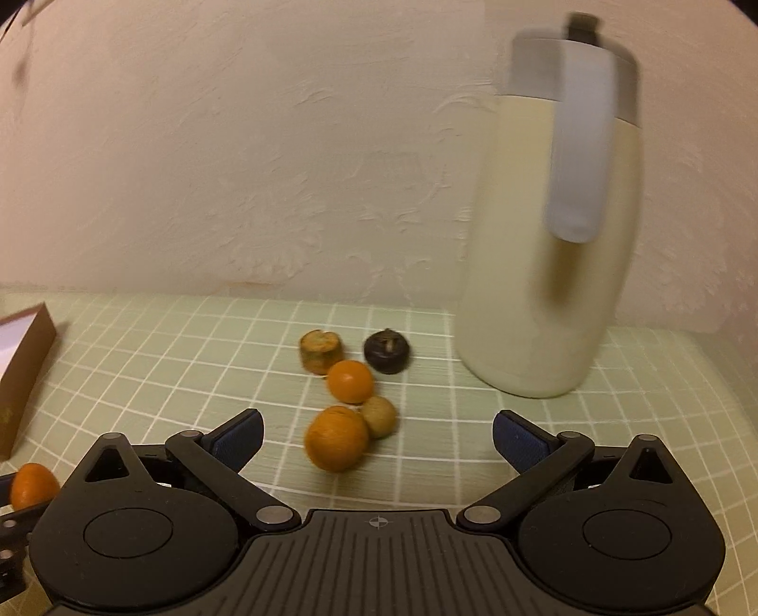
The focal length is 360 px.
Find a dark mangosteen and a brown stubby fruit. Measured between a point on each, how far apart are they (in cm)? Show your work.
Dark mangosteen: pixel (387, 352), depth ~ 27.6 cm
Brown stubby fruit: pixel (320, 352), depth ~ 27.1 cm
Difference in the image plane ~ 5.2 cm
Depth difference = 27.6 - 27.1 = 0.5 cm
Total distance = sqrt(difference in the image plane**2 + depth difference**2) = sqrt(5.2**2 + 0.5**2) = 5.2 cm
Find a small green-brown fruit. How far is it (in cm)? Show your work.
Position in the image: (379, 416)
Opposite edges: (371, 397), (390, 435)
Size in the image = sqrt((390 - 371)**2 + (435 - 397)**2) = 42 px
Physical size ~ 2.8 cm
Distance from the camera = focal length * physical size / size in the image = 360 * 2.8 / 42 = 24.0 cm
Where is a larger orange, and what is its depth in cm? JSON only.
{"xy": [335, 438], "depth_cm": 19.3}
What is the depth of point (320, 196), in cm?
32.7
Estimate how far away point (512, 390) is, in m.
0.26
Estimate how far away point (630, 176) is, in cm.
16.2
